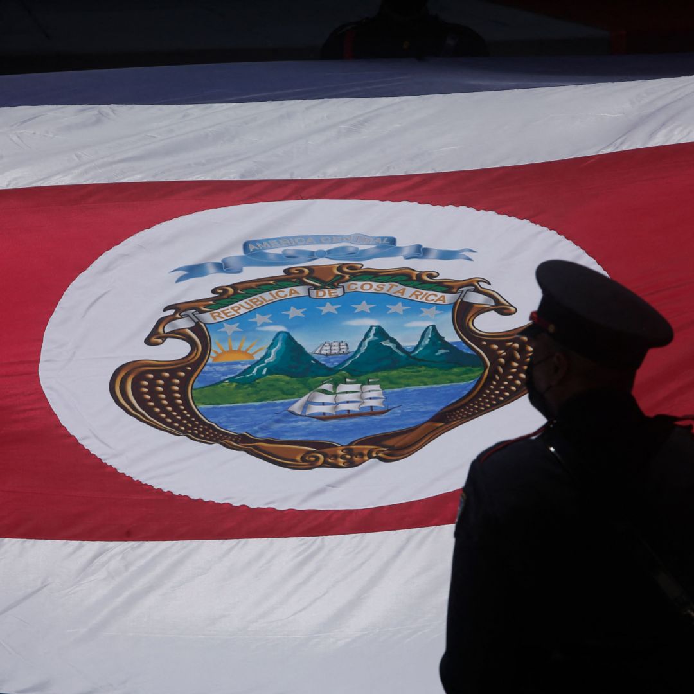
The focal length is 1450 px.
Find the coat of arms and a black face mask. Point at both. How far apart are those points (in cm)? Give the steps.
Coat of arms: at (329, 364), depth ≈ 427.2 cm
Black face mask: at (536, 392), depth ≈ 293.9 cm
Gap across the image ≈ 43.6 cm
Depth gap = 427.2 − 293.9 = 133.3 cm
Distance = √(gap across the image² + depth gap²) = √(43.6² + 133.3²) = 140.2 cm
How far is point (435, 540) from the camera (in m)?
3.813
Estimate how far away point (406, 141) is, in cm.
509.5
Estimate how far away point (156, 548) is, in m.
3.788
